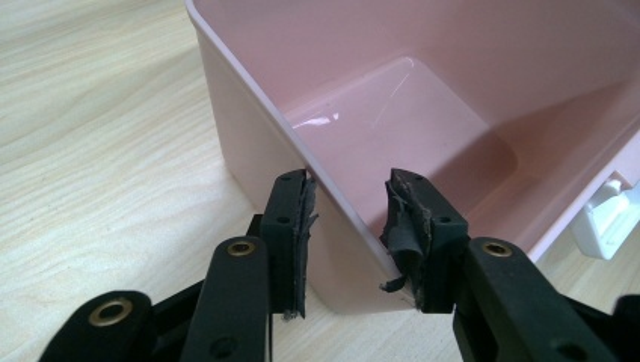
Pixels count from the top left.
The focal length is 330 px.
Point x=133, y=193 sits 21 cm from the camera.
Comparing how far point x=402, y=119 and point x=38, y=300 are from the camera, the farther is point x=402, y=119.
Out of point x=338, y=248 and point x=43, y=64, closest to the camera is point x=338, y=248.
